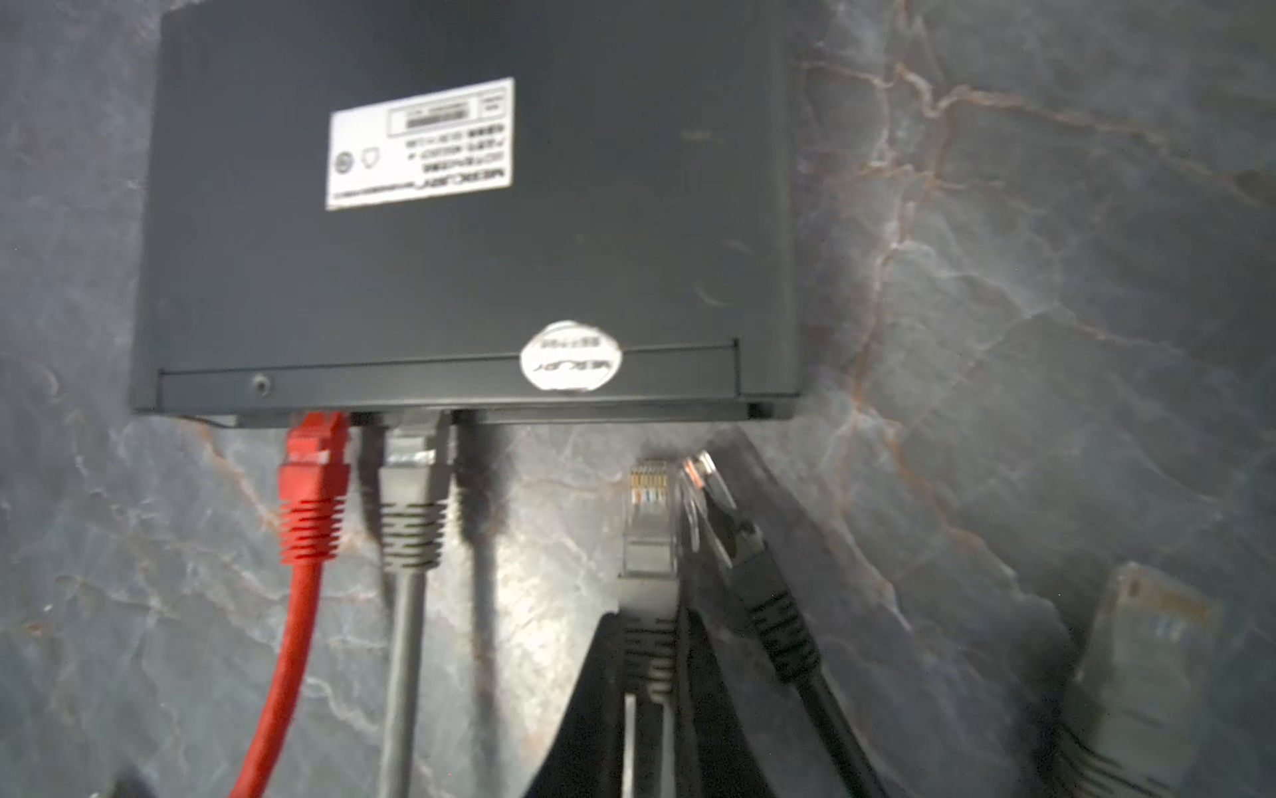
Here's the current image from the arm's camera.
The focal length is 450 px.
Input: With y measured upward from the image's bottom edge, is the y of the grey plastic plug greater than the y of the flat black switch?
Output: No.
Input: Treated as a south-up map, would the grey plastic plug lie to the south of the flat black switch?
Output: No.
